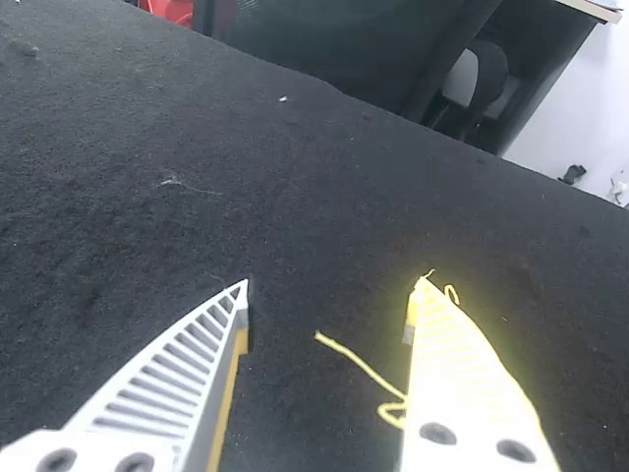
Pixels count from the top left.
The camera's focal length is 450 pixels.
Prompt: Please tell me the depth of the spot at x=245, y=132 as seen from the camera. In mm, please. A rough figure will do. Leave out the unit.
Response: 342

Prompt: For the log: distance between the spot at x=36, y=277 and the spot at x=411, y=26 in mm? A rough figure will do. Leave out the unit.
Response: 585

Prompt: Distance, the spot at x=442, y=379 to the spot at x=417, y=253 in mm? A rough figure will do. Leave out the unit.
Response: 215

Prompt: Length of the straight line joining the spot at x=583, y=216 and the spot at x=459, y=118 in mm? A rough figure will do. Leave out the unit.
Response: 584

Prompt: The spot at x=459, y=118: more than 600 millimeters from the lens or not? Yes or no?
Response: yes

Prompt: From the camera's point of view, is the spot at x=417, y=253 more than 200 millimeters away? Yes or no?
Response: yes

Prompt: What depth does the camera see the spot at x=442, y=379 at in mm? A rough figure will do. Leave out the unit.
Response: 93

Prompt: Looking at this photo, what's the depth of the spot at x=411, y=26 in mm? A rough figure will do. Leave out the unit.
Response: 627

